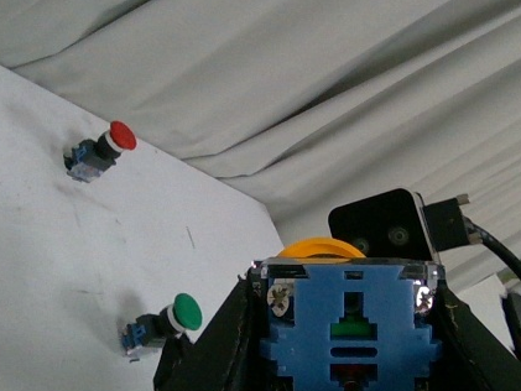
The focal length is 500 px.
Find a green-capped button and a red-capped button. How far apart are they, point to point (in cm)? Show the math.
Green-capped button: pixel (185, 307), depth: about 46.3 cm
Red-capped button: pixel (124, 137), depth: about 54.2 cm
Gap across the image: about 18.6 cm
Depth gap = 54.2 - 46.3 = 7.9 cm
Straight-line distance = sqrt(gap across the image^2 + depth gap^2) = sqrt(18.6^2 + 7.9^2) = 20.2 cm
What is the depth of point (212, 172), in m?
0.872
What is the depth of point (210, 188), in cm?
88.3
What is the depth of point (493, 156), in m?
1.094
